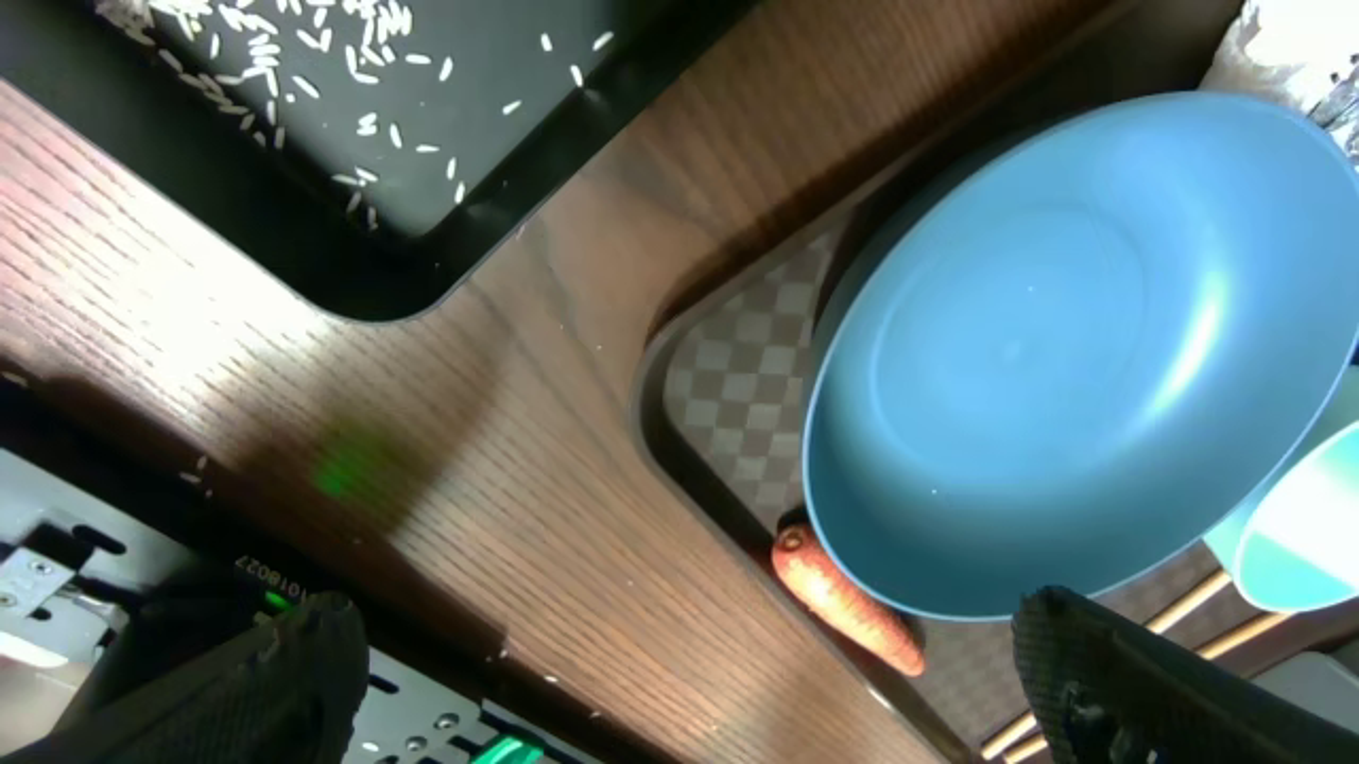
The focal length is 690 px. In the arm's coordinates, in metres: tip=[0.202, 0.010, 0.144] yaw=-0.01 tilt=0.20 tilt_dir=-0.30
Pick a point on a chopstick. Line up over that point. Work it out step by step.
Chopstick: pixel (1173, 616)
Going straight down, the gripper lands at: (592, 256)
Error right in the image: about 0.311 m
Error up in the image: about -0.224 m
Image right, in the arm's axes = (cos(yaw), sin(yaw)) = (cos(-0.01), sin(-0.01)) = (1.000, -0.010)
Image up, in the arm's axes = (-sin(yaw), cos(yaw)) = (0.010, 1.000)
Move = error right * image right + error up * image up = 0.311 * (1.000, -0.010) + (-0.224) * (0.010, 1.000) = (0.309, -0.227) m
New position = tip + move = (0.202, 0.010) + (0.309, -0.227) = (0.511, -0.217) m
Length of the move = sqrt(0.309^2 + (-0.227)^2) = 0.383 m
Lined up before moving (within 0.02 m)? 0.383 >= 0.02, so no
